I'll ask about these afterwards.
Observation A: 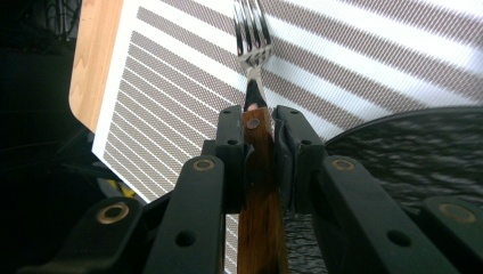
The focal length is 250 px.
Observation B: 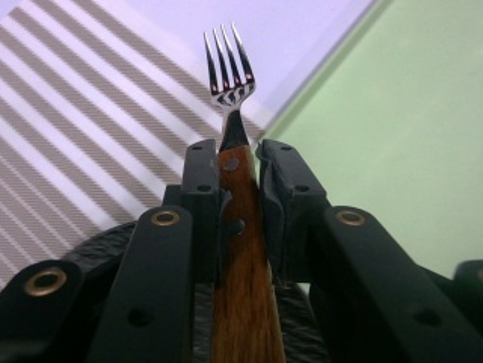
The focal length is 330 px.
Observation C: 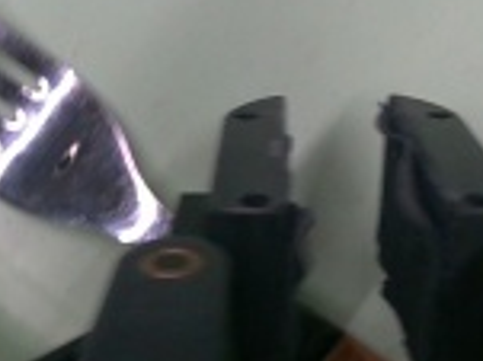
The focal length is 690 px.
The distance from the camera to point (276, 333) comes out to 3.2 inches.
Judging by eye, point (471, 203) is 3.0 inches from the camera.
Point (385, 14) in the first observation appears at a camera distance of 5.5 inches.
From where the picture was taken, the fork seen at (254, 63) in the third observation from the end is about 6.4 inches away.
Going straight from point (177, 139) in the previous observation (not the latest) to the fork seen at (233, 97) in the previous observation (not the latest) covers 4.2 inches.
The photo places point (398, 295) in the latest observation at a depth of 3.6 inches.
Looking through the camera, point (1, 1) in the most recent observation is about 4.8 inches away.
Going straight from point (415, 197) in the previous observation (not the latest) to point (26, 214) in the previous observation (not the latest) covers 11.4 inches.
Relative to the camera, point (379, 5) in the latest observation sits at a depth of 4.6 inches.
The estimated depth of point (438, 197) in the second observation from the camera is 9.7 inches.
